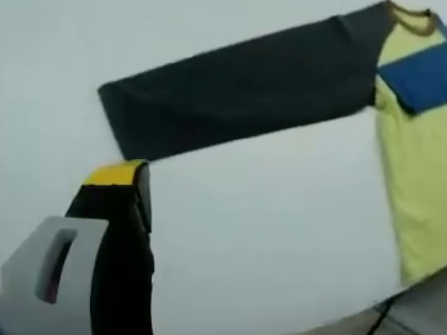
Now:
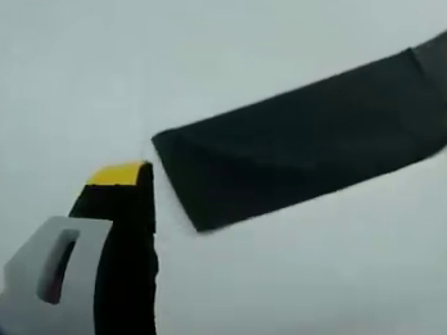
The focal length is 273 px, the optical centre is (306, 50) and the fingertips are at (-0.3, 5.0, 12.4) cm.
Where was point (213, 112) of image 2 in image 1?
[148, 66]
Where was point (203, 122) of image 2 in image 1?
[139, 76]
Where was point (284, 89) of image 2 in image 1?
[211, 47]
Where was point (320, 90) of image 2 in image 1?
[243, 50]
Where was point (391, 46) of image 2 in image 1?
[318, 14]
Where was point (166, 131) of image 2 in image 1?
[109, 83]
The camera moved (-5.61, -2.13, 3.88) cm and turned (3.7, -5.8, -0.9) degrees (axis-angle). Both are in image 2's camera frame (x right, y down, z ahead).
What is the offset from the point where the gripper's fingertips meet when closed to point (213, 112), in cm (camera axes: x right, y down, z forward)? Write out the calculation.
Same point in image 1: (148, 66)
Lens distortion: too large to triangulate
Depth by eye ≈ 22.2 cm
Right of the camera ≈ -8.1 cm
Down from the camera ≈ 5.4 cm
Offset = (right, down, depth) - fingertips = (-8.1, 5.4, 22.2) - (-0.3, 5.0, 12.4) = (-7.8, 0.4, 9.8) cm
Between the fingers? no
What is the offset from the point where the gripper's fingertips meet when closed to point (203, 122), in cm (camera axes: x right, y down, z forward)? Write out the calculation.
Same point in image 1: (139, 76)
Lens distortion: too large to triangulate
Depth by eye ≈ 21.2 cm
Right of the camera ≈ -8.7 cm
Down from the camera ≈ 6.1 cm
Offset = (right, down, depth) - fingertips = (-8.7, 6.1, 21.2) - (-0.3, 5.0, 12.4) = (-8.4, 1.1, 8.8) cm
Between the fingers? no
